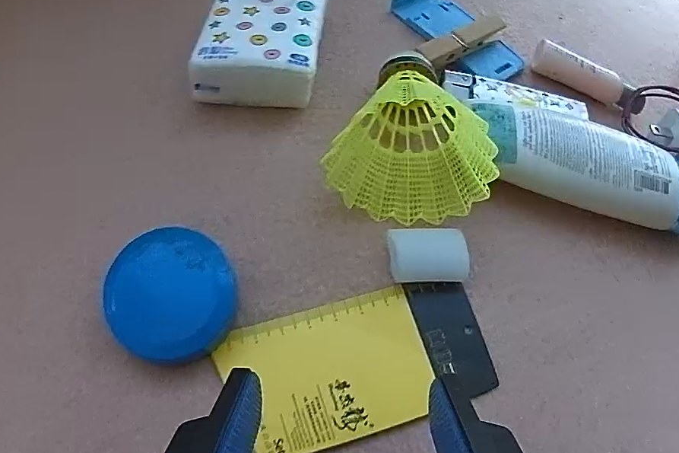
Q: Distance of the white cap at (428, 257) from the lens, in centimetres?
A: 17.0 cm
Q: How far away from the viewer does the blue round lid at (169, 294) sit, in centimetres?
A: 15.4 cm
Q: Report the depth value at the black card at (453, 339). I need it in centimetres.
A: 17.1 cm
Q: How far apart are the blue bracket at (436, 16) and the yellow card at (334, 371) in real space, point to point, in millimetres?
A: 200 mm
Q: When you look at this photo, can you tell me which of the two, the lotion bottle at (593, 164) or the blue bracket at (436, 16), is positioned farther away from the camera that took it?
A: The blue bracket
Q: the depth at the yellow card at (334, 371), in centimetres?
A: 16.2 cm
